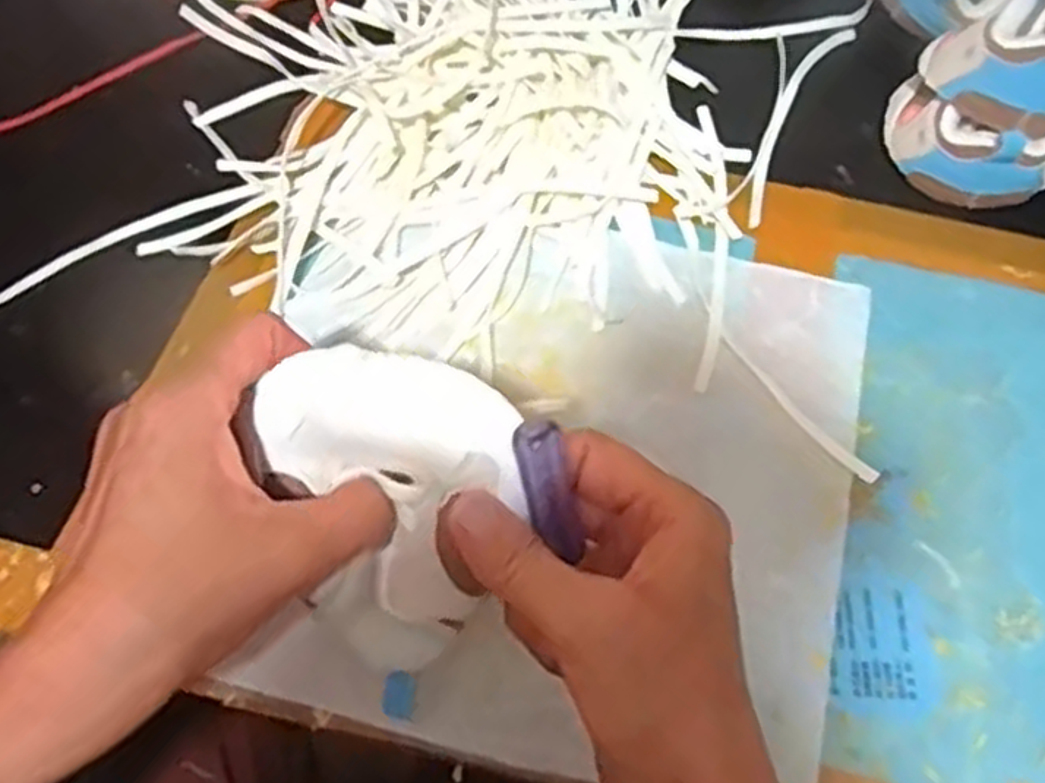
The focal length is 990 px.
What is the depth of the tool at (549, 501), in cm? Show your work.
Edges: (534, 419), (569, 565)
Physical size parallel to the image plane ≈ 4.6 cm
Size in the image = √((569 - 534)² + (565 - 419)²) = 150 px
Distance = focal length · physical size / size in the image = 990 · 4.6 / 150 = 30.4 cm
